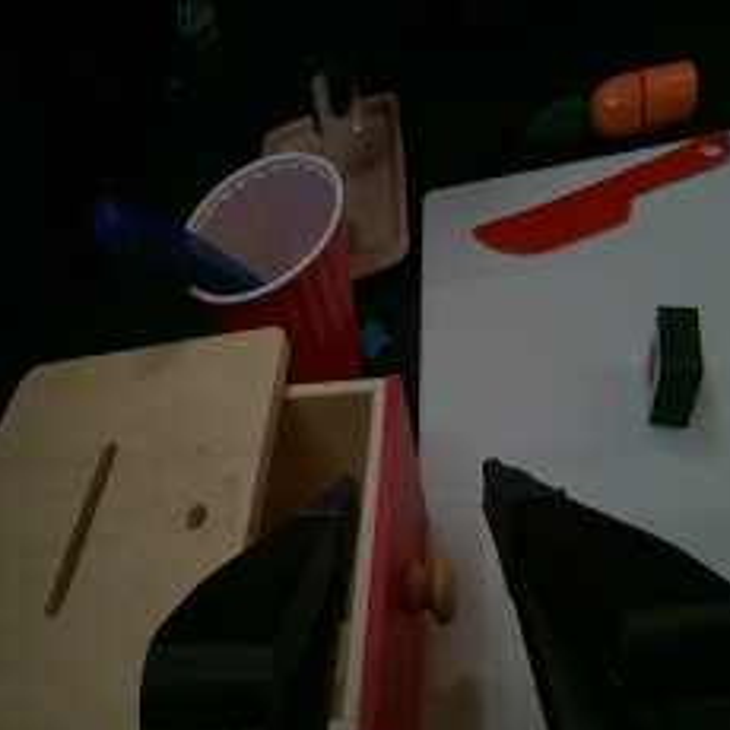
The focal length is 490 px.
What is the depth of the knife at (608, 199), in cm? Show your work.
Actual span ≈ 3.2 cm
Opposite edges: (602, 183), (618, 224)
Apparent span = √((618 − 602)² + (224 − 183)²) = 44 px
Distance from the camera = focal length × actual span ÷ apparent span = 490 × 3.2 ÷ 44 = 35.6 cm
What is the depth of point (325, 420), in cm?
21.7
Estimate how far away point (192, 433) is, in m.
0.198
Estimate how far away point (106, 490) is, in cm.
19.4
